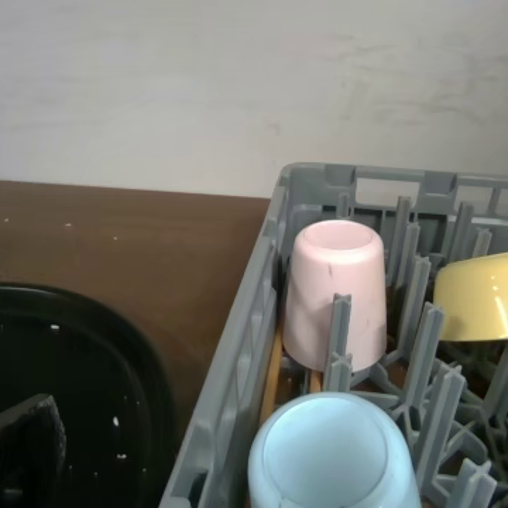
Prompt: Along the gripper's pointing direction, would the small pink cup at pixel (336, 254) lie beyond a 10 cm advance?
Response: yes

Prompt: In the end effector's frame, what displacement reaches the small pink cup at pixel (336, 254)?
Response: 34 mm right, 47 mm down, 184 mm forward

